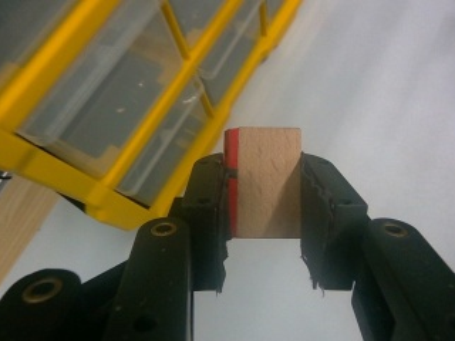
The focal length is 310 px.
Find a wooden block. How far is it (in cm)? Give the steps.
Location: (266, 182)
Opposite edges: (263, 128), (263, 237)
Span in pixels = 237 − 128 = 109 px
True span ≈ 3.1 cm
Depth = focal length × true span / span in pixels = 310 × 3.1 / 109 = 8.8 cm
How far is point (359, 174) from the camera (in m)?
0.320
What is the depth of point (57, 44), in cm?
14.6
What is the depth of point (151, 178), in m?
0.280
